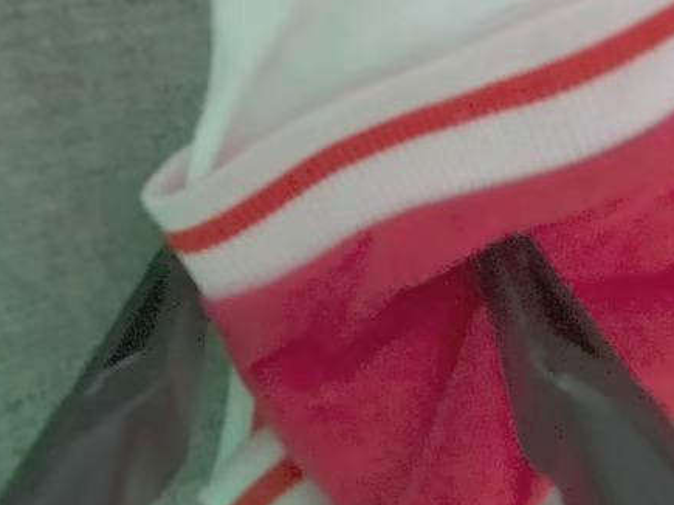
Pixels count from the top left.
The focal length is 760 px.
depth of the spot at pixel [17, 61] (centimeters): 9.1
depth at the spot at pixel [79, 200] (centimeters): 9.6
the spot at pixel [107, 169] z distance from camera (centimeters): 9.6
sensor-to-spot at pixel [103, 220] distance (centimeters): 9.8
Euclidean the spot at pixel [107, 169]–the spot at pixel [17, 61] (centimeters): 1.7
